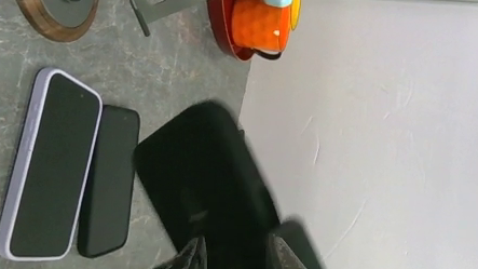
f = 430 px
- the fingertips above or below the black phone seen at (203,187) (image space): Below
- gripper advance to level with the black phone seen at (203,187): 38 mm
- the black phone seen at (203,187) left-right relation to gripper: Left
